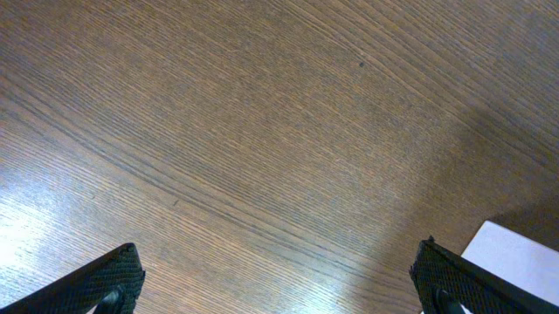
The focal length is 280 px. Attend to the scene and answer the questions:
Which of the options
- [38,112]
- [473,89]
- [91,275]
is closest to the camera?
[91,275]

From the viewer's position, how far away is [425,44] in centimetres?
21.8

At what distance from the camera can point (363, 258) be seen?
24.1cm

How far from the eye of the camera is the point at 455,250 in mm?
246

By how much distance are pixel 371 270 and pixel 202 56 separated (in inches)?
8.73

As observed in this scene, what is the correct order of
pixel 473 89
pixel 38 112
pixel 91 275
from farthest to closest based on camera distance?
1. pixel 473 89
2. pixel 38 112
3. pixel 91 275

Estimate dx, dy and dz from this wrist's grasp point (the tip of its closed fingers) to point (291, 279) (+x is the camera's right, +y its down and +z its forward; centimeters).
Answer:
(1.0, 6.9, 14.3)

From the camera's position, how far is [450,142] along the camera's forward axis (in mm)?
232

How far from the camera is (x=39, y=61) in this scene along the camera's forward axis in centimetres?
19.8

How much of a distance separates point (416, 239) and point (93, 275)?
24.0cm

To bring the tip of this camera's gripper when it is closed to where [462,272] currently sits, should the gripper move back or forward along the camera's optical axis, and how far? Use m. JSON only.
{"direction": "back", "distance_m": 0.023}

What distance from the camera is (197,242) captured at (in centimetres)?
22.7

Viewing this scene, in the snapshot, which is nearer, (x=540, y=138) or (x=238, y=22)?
(x=238, y=22)

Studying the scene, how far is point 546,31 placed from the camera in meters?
0.225

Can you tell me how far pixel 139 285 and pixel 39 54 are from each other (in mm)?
197

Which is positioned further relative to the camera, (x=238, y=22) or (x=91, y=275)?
(x=238, y=22)

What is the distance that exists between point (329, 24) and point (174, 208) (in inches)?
7.24

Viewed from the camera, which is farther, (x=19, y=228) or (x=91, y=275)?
(x=19, y=228)

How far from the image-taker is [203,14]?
20.2 cm

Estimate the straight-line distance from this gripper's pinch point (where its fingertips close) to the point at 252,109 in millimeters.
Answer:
140

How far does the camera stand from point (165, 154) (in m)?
0.215

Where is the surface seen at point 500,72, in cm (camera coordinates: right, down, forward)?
(17.8, -6.9, 22.7)

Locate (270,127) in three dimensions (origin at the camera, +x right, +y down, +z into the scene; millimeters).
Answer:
(-8, -23, 218)

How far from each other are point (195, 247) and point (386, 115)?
18.5cm

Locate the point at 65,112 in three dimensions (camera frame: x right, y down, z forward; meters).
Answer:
(-0.156, -0.033, 0.205)

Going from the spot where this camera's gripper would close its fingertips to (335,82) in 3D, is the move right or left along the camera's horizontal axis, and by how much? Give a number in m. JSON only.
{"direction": "right", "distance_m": 0.043}

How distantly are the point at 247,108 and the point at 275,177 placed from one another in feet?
0.189
